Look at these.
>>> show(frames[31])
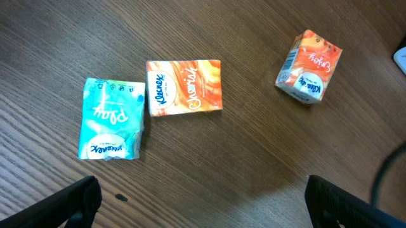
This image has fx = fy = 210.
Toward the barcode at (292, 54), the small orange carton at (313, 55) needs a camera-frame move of 21 mm to the left, 4 mm up and 8 mm forward.
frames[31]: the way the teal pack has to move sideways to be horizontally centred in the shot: right.
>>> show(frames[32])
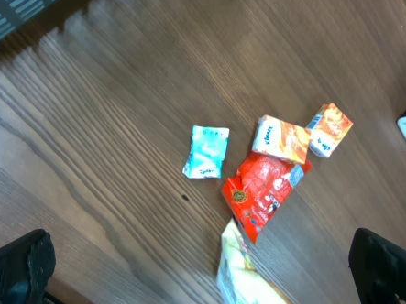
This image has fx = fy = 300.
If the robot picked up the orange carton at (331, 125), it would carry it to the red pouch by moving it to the left in the frame.
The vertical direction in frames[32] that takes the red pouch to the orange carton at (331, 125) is up.
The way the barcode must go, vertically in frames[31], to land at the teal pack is down.
